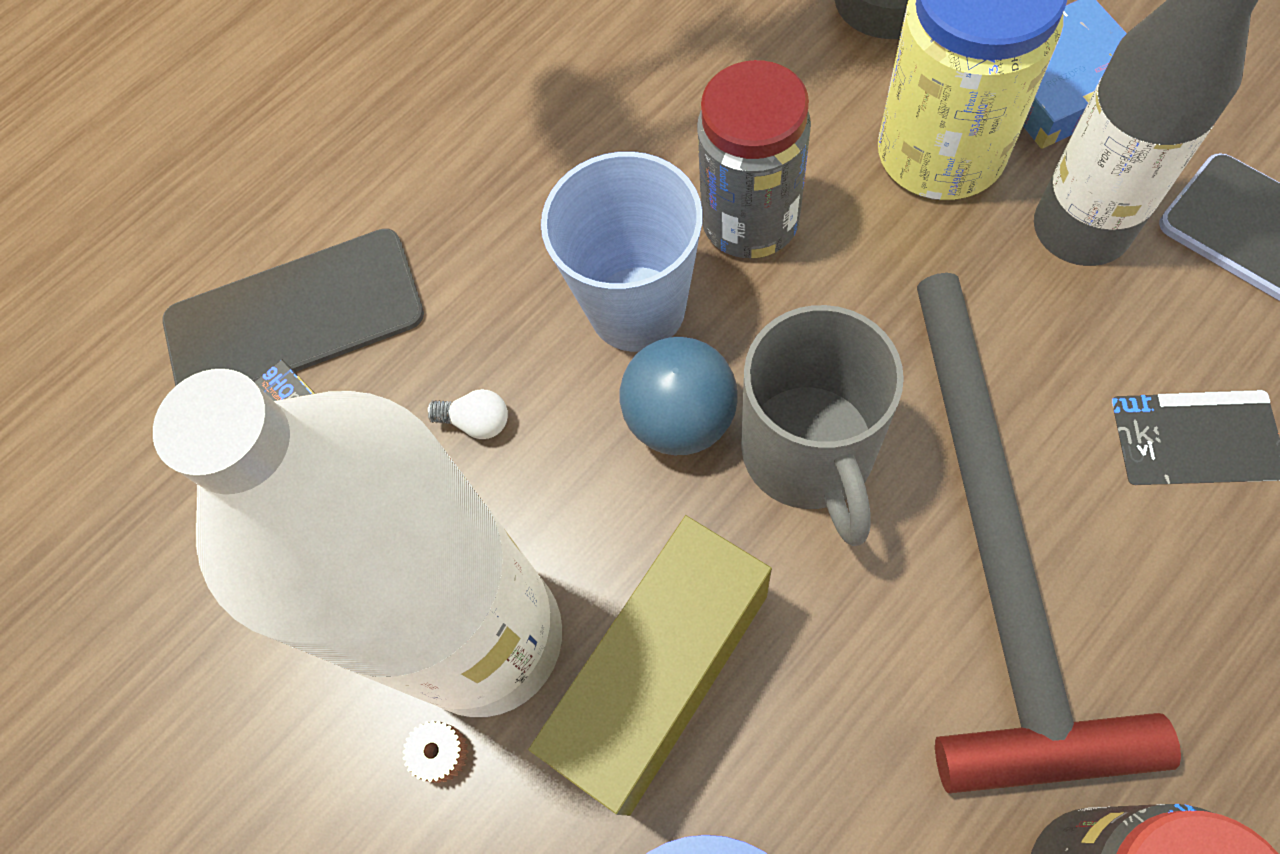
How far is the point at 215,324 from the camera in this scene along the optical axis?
623 millimetres

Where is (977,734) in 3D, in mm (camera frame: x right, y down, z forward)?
(167, 152, 483)

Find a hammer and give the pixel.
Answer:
[1018, 602]

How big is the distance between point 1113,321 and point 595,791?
0.404 m

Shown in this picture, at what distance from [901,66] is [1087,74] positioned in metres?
0.149

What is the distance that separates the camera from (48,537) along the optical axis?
1.922 ft

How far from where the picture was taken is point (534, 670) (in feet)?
1.625

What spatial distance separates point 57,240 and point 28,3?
0.233 meters

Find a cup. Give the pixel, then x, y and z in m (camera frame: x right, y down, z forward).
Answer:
(625, 242), at (-0.009, -0.113, 0.597)

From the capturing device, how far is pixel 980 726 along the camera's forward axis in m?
0.502

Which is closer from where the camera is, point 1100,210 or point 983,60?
point 983,60

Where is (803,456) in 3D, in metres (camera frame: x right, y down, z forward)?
(0.080, 0.014, 0.478)

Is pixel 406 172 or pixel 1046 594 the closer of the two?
pixel 1046 594

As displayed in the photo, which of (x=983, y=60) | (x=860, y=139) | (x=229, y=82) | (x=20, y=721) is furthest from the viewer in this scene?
(x=229, y=82)

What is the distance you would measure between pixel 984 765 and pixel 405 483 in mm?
325

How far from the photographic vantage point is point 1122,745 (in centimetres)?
46.9

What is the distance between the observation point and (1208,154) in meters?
0.619

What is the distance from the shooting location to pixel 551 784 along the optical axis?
509 mm

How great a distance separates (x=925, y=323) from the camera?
0.577 metres
